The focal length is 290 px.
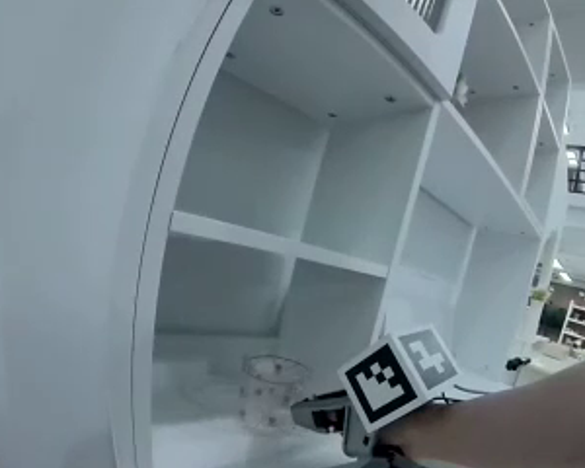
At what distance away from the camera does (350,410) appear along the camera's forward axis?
226 mm

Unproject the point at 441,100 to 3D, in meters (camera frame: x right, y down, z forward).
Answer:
(0.191, -0.195, 0.369)

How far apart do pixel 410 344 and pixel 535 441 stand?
5.03 inches

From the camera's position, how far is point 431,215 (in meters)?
0.792

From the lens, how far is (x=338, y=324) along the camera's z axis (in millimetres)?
414

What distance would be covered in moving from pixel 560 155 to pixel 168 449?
4.076 feet

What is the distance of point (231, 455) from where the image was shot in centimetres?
28.6

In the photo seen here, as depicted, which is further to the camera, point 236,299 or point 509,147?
point 509,147

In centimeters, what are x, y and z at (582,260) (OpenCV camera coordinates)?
(480.8, 17.2, 345.4)

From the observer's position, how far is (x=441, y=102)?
1.233 ft

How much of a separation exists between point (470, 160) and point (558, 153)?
59.0 centimetres

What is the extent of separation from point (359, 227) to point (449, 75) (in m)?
0.248

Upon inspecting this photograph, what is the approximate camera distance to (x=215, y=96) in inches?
18.35

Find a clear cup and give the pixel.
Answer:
(268,387)

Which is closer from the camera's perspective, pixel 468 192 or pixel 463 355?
pixel 468 192

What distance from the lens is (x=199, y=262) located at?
488mm

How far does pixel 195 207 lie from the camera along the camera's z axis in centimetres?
47.6

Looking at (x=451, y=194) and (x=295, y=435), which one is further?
(x=451, y=194)
